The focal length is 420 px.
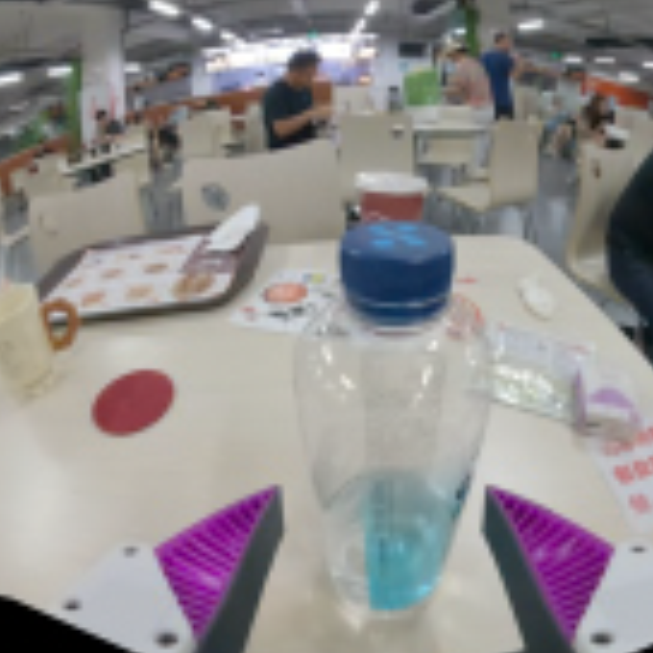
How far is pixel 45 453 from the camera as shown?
306 millimetres

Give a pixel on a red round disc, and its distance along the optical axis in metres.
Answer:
(136, 405), 0.356 metres

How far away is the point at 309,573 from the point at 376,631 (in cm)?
5.5

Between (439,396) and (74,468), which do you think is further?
(74,468)

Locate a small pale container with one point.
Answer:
(16, 328)

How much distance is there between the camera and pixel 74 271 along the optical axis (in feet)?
2.14

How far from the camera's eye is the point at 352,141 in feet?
5.41

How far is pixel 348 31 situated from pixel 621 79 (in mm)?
5142

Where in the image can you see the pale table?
[40,525]

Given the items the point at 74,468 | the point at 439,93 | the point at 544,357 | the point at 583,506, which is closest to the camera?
the point at 583,506

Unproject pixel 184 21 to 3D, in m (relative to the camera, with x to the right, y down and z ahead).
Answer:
(-2.734, -5.317, 5.538)

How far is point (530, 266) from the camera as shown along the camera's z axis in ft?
1.79

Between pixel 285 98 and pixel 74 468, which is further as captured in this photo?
pixel 285 98

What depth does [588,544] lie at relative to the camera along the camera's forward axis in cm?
8.6

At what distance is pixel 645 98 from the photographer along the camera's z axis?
16.785ft

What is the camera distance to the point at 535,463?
0.27 metres

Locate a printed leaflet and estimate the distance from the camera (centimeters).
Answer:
(645, 458), 24.8 centimeters

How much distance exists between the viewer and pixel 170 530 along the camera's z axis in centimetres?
24.8

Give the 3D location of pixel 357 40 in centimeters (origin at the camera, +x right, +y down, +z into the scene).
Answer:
(36.0, -513.5, 624.0)

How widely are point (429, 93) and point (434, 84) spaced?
0.08 metres

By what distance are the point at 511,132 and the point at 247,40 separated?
6.63 meters

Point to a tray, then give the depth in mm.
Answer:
[160, 271], 583 mm

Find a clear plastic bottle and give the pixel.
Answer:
(391,405)
